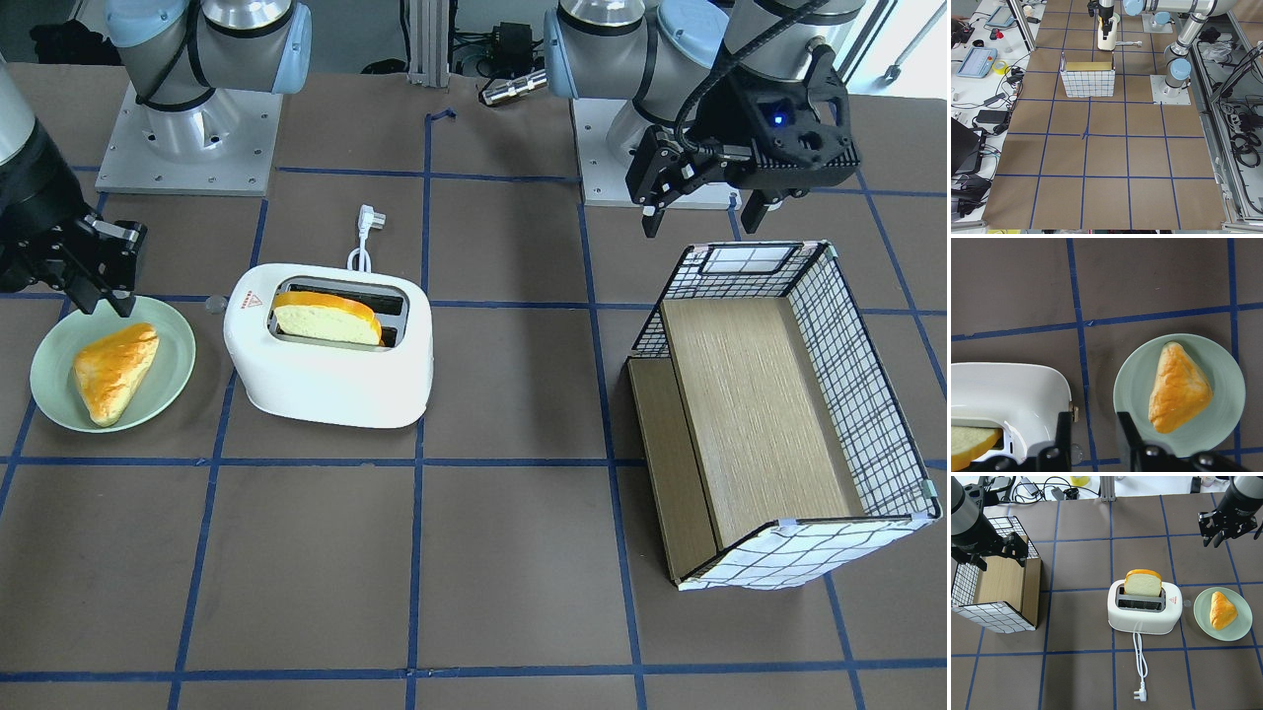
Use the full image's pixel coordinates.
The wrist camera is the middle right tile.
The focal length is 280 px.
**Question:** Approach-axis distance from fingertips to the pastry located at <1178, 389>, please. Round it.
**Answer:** Something like 23 centimetres.

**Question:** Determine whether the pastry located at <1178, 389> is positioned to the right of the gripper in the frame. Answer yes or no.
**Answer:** yes

